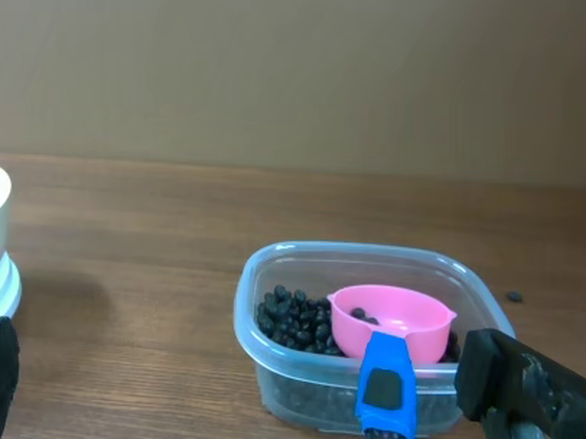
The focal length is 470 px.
my fingertips and the tub at (273, 374): how far apart? Tell me briefly. Answer: Distance is 19.0 centimetres.
